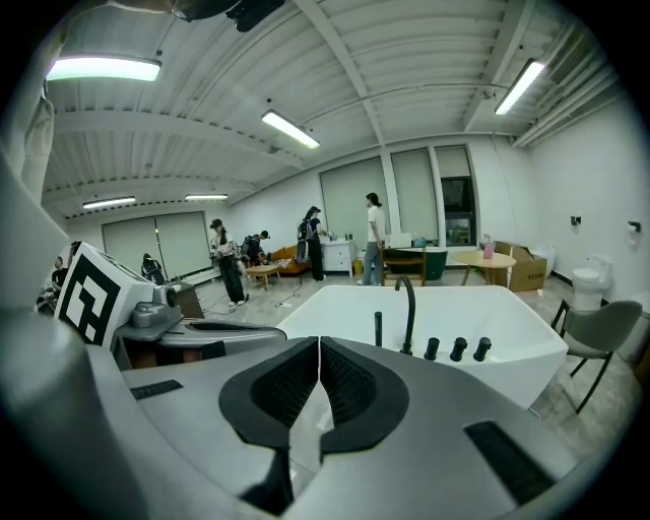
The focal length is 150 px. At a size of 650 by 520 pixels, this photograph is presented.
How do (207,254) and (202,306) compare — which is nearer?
(202,306)

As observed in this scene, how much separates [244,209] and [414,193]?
5.00 meters

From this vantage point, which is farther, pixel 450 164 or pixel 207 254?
pixel 207 254

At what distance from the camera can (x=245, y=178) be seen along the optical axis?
11.899 ft

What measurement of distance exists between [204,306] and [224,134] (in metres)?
3.06

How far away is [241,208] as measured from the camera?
4826mm

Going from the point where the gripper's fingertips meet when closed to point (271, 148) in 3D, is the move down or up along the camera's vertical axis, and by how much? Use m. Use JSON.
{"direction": "up", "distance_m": 1.851}

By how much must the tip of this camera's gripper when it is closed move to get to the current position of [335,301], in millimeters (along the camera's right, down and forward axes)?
(123, 295, 1200)

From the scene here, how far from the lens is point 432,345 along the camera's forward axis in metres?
0.42

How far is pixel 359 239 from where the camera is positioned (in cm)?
344.7

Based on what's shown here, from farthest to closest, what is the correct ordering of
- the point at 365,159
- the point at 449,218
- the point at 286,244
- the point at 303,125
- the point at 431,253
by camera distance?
the point at 286,244 > the point at 365,159 > the point at 449,218 > the point at 431,253 > the point at 303,125

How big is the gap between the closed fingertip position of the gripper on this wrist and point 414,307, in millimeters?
480

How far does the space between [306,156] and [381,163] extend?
5.508ft

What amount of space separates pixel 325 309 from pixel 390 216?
2583 millimetres

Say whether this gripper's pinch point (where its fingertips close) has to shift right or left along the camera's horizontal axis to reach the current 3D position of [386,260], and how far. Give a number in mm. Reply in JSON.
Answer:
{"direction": "right", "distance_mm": 1023}

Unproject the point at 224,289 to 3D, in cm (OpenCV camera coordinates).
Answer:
(-243.8, 72.5, 345.1)

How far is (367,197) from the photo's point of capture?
2.29 metres

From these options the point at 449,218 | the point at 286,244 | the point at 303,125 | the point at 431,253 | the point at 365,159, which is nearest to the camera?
the point at 303,125

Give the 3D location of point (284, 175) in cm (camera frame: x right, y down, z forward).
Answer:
(-96.2, -221.1, 359.8)

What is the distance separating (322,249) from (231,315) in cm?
214.2

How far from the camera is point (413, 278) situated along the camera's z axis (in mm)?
2182

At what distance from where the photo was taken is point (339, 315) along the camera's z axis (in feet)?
4.21

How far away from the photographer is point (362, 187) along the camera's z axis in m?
3.15

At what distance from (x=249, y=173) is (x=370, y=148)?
9.635 ft

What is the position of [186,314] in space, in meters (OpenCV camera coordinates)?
(-1.384, 0.543, 1.217)

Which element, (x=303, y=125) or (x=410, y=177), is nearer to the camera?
(x=303, y=125)

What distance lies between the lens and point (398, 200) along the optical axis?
2914mm
